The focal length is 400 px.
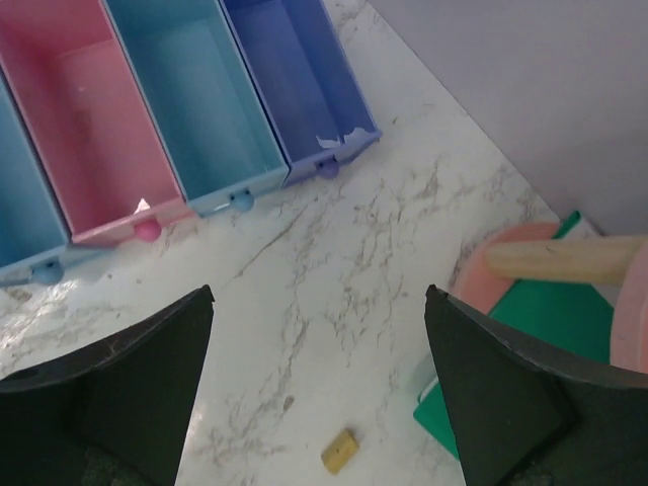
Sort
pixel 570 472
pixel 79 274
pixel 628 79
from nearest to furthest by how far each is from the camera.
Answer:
pixel 570 472, pixel 628 79, pixel 79 274

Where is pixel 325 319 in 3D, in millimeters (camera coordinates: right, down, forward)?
(3, 68, 355)

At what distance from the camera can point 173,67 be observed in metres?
0.342

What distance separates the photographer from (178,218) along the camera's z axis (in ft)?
1.067

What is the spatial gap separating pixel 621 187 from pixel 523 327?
0.143 metres

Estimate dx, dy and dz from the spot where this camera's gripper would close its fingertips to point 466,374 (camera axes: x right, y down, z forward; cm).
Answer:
(4.1, 1.5, -4.1)

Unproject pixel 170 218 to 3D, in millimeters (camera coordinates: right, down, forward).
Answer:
(-118, -20, 309)

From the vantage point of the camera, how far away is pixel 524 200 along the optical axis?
1.313ft

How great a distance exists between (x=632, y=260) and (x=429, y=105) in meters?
0.235

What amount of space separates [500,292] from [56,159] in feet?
1.215

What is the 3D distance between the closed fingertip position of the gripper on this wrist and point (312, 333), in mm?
212

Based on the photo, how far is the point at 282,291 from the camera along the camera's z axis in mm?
350

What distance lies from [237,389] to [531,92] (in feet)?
1.147

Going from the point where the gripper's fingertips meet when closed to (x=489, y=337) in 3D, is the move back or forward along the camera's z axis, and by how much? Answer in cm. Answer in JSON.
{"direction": "back", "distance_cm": 5.4}

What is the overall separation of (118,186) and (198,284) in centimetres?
10.4

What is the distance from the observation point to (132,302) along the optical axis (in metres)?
0.326

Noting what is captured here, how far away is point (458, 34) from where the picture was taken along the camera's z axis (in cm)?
33.4

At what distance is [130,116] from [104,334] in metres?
0.183

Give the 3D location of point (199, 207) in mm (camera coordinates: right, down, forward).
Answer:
(-87, -26, 283)

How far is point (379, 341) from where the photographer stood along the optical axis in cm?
36.4

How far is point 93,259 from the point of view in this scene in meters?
0.322

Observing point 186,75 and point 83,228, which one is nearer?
point 83,228

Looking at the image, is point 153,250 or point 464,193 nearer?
point 153,250

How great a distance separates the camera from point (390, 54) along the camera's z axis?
1.251 feet

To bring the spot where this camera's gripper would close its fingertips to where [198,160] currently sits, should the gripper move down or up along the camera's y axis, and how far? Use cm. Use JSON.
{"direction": "up", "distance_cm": 9.3}

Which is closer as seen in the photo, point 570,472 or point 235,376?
point 570,472

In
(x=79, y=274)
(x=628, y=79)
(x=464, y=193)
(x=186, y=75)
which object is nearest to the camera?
(x=628, y=79)
